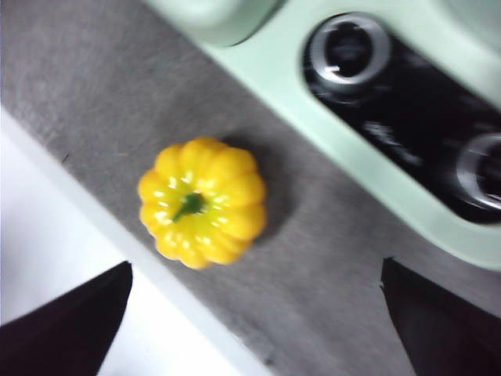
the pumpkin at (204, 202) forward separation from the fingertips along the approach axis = 0.09 metres
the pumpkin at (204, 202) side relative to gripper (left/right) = left
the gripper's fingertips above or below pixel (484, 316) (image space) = above
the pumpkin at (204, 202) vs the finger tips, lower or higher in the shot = higher
